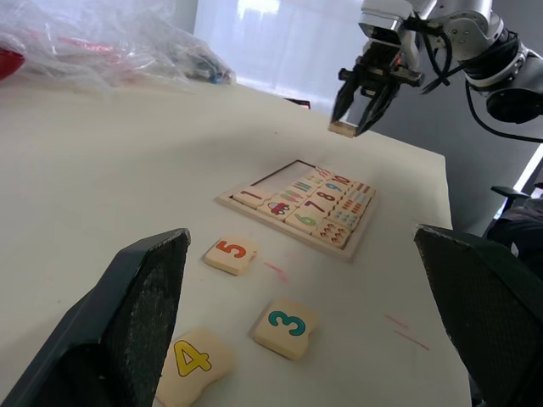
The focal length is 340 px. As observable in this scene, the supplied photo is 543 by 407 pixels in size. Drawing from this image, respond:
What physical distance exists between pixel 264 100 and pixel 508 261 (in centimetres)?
79.3

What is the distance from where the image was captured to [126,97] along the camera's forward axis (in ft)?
1.731

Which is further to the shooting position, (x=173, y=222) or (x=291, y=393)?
(x=173, y=222)

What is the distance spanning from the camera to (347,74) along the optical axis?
16.53 inches

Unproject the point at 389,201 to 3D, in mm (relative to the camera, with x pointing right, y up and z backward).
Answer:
(148, 2, -412)

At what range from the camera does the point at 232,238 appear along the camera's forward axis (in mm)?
247

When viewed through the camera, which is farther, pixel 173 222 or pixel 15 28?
pixel 15 28

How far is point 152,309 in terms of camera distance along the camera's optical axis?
7.2 cm

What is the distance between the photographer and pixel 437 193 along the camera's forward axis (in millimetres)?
483

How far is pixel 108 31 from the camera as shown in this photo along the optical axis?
1.874 ft

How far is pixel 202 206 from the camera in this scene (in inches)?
11.13

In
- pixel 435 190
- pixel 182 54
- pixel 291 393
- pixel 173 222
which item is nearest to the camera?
pixel 291 393

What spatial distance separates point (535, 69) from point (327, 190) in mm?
308

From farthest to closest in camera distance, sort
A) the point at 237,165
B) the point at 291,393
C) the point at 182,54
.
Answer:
the point at 182,54 → the point at 237,165 → the point at 291,393

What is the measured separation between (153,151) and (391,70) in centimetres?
29.1

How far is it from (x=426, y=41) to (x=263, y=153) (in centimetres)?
23.8

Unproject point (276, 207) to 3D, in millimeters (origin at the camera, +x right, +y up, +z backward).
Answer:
(5, -4, -308)

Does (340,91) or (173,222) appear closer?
(173,222)

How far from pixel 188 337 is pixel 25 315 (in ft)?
0.243

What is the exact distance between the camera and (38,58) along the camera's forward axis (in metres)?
0.443

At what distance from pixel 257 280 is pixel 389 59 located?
313 millimetres

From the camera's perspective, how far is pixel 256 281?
0.706 feet

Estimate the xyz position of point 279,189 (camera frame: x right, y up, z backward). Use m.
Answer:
(0.010, 0.014, -0.353)
